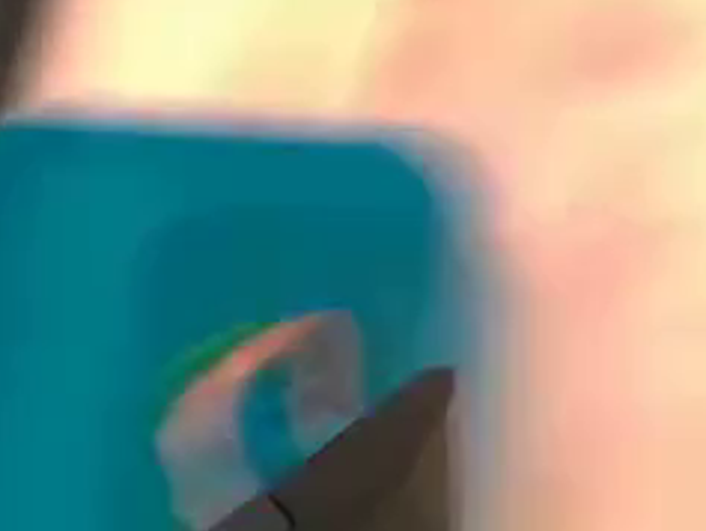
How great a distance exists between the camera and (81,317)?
0.944 ft

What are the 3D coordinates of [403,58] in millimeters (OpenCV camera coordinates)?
(16, -61, 282)

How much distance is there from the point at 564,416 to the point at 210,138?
114 millimetres

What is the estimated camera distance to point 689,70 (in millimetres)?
254

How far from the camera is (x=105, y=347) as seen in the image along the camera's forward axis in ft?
0.954

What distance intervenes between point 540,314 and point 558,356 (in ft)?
0.040

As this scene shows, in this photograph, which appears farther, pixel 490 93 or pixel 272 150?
pixel 490 93

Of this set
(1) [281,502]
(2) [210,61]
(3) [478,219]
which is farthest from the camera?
(2) [210,61]

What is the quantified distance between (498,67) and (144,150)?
9.9cm

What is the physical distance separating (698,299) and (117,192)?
0.533 feet

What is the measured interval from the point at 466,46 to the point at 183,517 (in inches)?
6.06

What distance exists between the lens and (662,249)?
0.250m

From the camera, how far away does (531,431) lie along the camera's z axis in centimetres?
25.4

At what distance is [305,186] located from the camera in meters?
0.256

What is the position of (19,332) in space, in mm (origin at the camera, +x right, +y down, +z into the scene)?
(-84, 17, 269)

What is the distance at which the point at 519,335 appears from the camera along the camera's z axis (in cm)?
25.9

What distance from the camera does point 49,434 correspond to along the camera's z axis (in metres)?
0.285

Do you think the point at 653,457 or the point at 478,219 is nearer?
the point at 653,457

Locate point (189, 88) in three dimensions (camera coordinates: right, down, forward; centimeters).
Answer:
(-4.8, -5.4, 30.2)

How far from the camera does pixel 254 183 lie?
0.269 m

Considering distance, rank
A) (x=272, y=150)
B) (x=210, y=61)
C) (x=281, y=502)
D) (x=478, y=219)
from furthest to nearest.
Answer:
(x=210, y=61)
(x=478, y=219)
(x=272, y=150)
(x=281, y=502)

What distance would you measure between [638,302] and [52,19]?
20.3 centimetres
